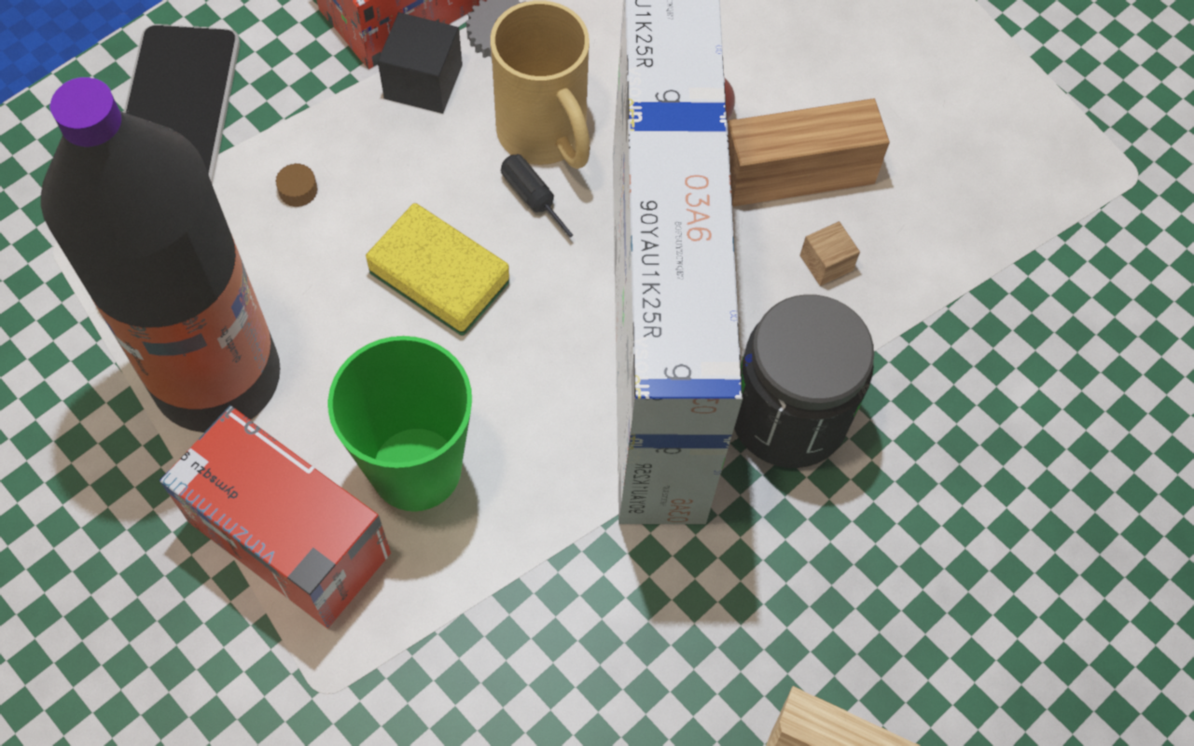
**Question:** Is the box at (673, 263) out past 110 centimeters from the camera?
(1) No (2) Yes
**Answer:** 1

**Question:** Give the depth of the surface at (900, 38) relative to the camera.
(1) 175.2 centimeters (2) 112.5 centimeters
**Answer:** 2

**Question:** Which is closest to the camera between the jar at (803, 379) and the screwdriver at (530, 186)?
(1) the jar (2) the screwdriver
**Answer:** 1

**Question:** Which one's further back, the cup at (404, 418) or the surface at (632, 446)?
(1) the cup at (404, 418) (2) the surface at (632, 446)
**Answer:** 1

**Question:** Give me the direct distance from the box at (673, 263) to the surface at (892, 715).
(1) 92.6 centimeters (2) 19.2 centimeters (3) 32.4 centimeters (4) 54.8 centimeters
**Answer:** 3

